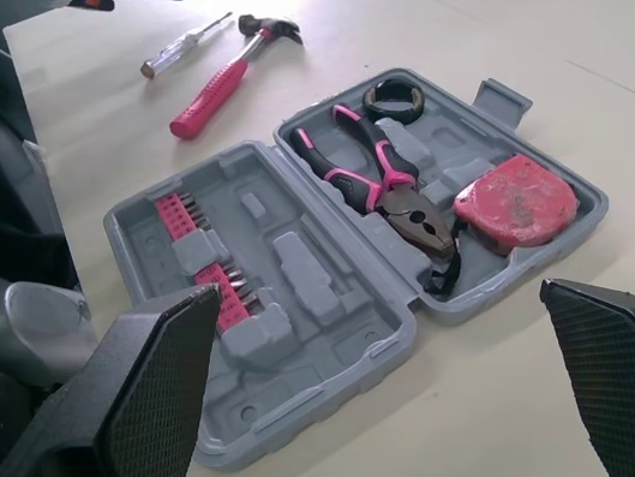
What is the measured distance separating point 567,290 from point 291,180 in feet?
0.761

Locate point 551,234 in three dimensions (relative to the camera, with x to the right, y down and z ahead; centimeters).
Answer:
(12.2, -0.2, 24.1)

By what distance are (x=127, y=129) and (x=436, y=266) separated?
0.308 meters

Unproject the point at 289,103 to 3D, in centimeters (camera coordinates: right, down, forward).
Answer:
(-2.4, -11.4, 40.6)

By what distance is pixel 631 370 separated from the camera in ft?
0.230

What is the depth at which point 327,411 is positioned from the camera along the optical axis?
0.217 m

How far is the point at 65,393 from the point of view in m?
0.062

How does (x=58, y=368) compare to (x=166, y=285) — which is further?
(x=58, y=368)

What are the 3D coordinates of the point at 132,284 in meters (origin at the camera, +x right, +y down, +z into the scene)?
(-0.107, 0.026, 0.276)

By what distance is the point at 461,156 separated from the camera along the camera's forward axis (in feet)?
1.003

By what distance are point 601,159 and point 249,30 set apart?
357 mm

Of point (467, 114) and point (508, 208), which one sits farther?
point (467, 114)

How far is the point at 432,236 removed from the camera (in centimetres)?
25.8

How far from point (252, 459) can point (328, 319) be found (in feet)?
0.245

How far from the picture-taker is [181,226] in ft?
0.993

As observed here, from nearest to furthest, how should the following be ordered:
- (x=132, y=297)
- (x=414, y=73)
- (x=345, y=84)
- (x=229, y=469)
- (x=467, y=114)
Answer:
(x=229, y=469) < (x=132, y=297) < (x=467, y=114) < (x=414, y=73) < (x=345, y=84)

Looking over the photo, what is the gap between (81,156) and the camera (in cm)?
40.9

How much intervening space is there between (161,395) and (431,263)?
0.200 m

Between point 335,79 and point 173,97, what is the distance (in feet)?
0.498

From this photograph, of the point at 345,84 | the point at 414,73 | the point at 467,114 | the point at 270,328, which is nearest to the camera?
the point at 270,328

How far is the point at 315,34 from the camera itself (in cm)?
48.2

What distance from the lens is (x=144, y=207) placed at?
0.326 m

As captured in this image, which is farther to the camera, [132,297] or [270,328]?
[132,297]
